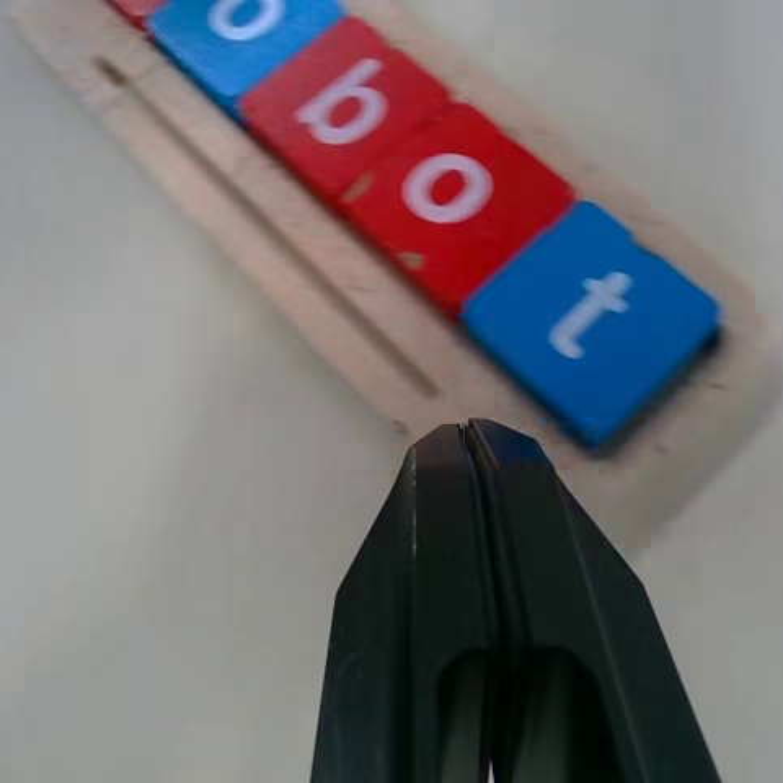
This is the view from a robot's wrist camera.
Grasp planning: width of the blue block at column 589, row 317? Roughly is fine. roughly 3 cm
Please tell me the depth of the wooden tray as seen from the camera. Roughly is fine. I'd estimate 12 cm.
Tell me how wide the red block at column 349, row 97 is. Roughly is fine. I'd say 3 cm.
how far apart the wooden tray at column 418, row 371 and the blue block at column 589, row 317
Roughly is fine. Best guess: 3 cm.
What's the camera depth reading for the red block at column 349, row 97? Roughly is fine. The red block at column 349, row 97 sits about 13 cm away.
